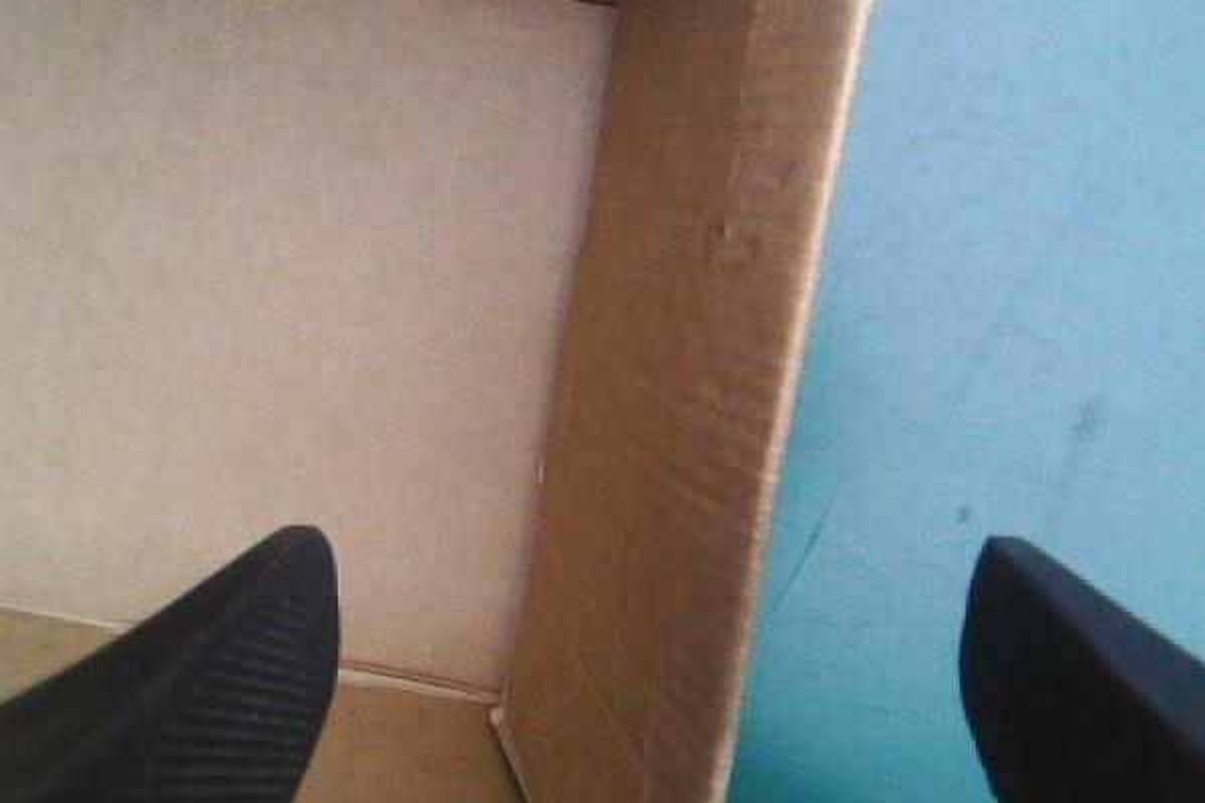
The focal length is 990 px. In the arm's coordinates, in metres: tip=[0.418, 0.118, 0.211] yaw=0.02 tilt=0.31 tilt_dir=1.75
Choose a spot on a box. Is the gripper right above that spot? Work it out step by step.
Box: pixel (423, 266)
Spot straight below the gripper: (671, 444)
Gap right in the image ≈ -0.060 m
Gap up in the image ≈ 0.043 m
Image right, in the arm's axes = (cos(yaw), sin(yaw)) = (cos(0.02), sin(0.02)) = (1.000, 0.020)
Image up, in the arm's axes = (-sin(yaw), cos(yaw)) = (-0.020, 1.000)
Move = gap right × image right + gap up × image up = -0.060 × (1.000, 0.020) + 0.043 × (-0.020, 1.000) = (-0.061, 0.042) m
Goal = tip + move = (0.418, 0.118) + (-0.061, 0.042) = (0.357, 0.160) m
Length of the move = √((-0.061)² + 0.042²) = 0.074 m
Lined up (within 0.02 m)? 0.074 ≥ 0.02, so no
